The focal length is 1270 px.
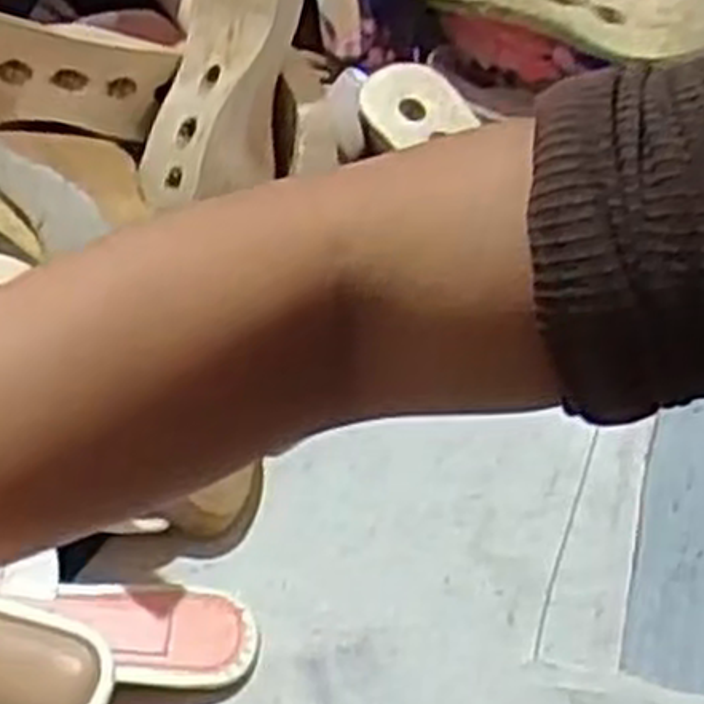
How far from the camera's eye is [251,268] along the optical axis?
30.3cm

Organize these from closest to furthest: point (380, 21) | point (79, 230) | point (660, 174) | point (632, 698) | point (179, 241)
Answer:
point (660, 174) → point (179, 241) → point (632, 698) → point (79, 230) → point (380, 21)

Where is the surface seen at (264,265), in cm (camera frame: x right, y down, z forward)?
(-2.1, -2.1, 30.4)

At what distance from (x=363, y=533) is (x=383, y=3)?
336 mm

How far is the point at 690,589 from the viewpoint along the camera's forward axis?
64.3 cm

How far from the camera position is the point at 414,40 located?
2.690ft

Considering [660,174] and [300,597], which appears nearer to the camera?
[660,174]

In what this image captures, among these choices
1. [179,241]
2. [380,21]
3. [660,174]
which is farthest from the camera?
[380,21]

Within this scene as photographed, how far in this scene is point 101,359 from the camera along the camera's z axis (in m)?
0.292

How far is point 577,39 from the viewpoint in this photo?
773 millimetres

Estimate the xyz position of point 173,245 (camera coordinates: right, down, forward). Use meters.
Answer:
(-0.043, -0.026, 0.305)

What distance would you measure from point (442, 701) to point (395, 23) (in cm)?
41.9

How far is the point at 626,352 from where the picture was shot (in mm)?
292

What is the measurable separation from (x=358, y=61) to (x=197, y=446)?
0.536m

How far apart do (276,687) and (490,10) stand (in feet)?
1.387

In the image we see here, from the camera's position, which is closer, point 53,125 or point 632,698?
point 632,698

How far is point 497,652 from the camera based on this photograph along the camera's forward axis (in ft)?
2.061

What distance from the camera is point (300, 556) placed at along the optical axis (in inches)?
26.14

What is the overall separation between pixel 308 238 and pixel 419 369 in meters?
0.044

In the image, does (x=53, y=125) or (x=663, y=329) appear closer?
(x=663, y=329)

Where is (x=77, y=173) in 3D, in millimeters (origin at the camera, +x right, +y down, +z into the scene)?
(-148, -96, 683)

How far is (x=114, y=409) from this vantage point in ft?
0.961

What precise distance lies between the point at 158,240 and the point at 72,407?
0.152ft
